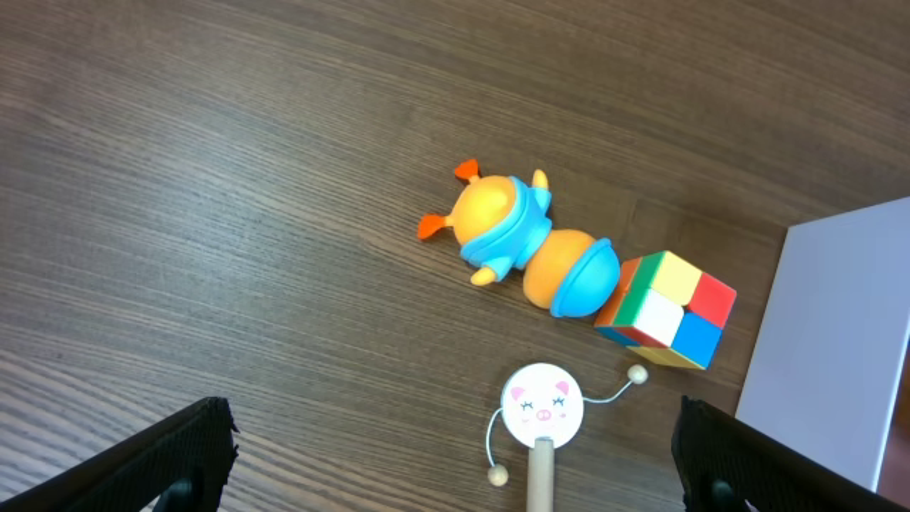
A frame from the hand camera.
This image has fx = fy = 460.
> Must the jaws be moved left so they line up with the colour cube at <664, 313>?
no
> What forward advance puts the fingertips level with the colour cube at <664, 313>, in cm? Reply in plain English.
The axial distance from the jaws to the colour cube at <664, 313> is 14.3 centimetres.
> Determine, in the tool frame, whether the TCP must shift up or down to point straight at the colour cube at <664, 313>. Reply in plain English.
For pointing at the colour cube at <664, 313>, the required vertical shift in the gripper frame is down.
